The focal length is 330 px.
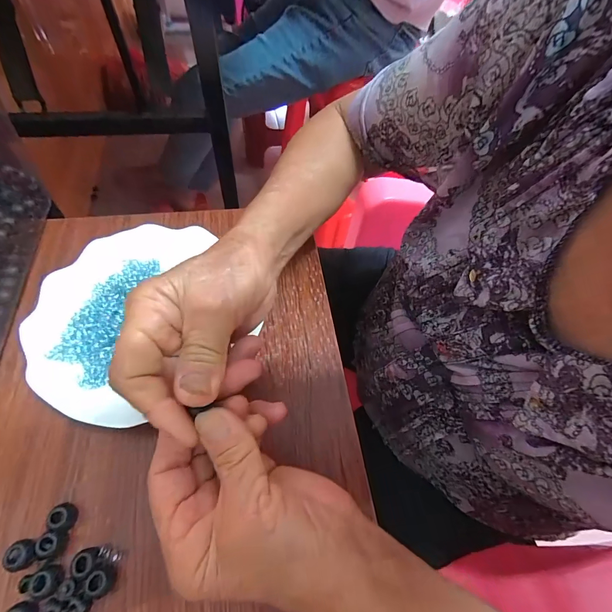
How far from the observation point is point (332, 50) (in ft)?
1.978

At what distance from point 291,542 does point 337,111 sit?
32.0 centimetres

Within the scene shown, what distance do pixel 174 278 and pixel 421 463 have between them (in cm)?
29.1

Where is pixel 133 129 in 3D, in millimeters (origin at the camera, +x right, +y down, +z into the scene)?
(-276, -283, 526)

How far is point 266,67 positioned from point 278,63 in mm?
24

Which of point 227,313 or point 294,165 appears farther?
point 294,165

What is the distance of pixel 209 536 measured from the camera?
144 millimetres

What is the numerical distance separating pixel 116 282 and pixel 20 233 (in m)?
0.110

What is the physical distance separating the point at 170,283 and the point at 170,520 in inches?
4.38

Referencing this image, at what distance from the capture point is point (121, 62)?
56.02 inches

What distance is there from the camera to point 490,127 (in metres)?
0.186

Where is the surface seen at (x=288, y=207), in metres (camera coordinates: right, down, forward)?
(-0.012, -0.069, 0.230)

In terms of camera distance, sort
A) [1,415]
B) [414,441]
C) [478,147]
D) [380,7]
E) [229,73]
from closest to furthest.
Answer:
[478,147], [1,415], [414,441], [380,7], [229,73]

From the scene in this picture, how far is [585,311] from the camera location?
0.558ft

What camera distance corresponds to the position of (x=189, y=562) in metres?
0.138

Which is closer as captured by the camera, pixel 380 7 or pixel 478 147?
pixel 478 147

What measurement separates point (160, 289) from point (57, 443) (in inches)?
6.90

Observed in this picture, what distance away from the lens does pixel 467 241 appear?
0.233 m

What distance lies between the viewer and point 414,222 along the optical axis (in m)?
0.274

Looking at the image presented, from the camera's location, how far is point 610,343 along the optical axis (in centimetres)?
16.2

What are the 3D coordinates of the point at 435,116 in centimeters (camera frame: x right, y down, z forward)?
(8.9, -13.1, 22.6)

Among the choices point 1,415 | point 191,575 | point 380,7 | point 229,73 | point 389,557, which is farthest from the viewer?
point 229,73

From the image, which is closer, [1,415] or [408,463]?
[1,415]
